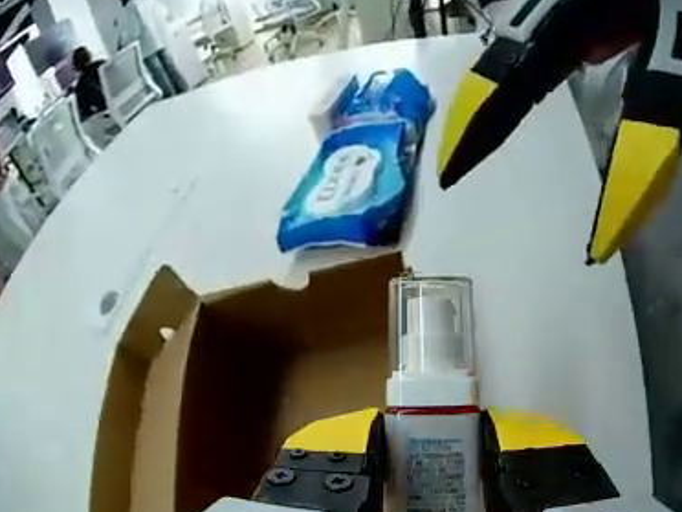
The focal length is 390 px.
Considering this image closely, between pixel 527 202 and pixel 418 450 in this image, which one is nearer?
pixel 418 450

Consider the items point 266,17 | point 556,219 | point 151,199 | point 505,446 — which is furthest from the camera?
point 266,17

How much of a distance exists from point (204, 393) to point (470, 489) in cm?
20.0

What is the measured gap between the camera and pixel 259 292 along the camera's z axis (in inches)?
10.16

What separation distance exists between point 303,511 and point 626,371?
0.840 ft

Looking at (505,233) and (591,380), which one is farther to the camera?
(505,233)

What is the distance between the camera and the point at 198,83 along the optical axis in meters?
3.65

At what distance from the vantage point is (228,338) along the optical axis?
0.28 m

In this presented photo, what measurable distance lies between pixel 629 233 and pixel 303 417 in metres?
0.25

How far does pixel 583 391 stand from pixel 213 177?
1.816 ft

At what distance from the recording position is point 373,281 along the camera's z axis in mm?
251

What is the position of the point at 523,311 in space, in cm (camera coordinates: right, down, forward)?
(13.9, 4.4, 27.4)

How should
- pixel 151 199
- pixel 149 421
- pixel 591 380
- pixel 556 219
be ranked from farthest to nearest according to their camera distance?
pixel 151 199
pixel 556 219
pixel 149 421
pixel 591 380

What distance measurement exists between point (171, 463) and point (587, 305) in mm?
316

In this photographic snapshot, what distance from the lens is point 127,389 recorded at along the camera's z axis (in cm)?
31.9

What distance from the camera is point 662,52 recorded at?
3.24 inches

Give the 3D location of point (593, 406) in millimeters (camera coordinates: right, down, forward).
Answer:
(164, 106, 207)

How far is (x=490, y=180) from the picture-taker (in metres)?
0.38

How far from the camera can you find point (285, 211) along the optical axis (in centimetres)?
38.8

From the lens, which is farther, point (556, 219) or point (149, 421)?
point (556, 219)

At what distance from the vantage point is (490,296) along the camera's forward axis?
293 mm

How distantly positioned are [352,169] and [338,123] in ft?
0.34

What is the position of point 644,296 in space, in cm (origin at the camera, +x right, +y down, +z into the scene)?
(24.8, 3.7, 24.8)
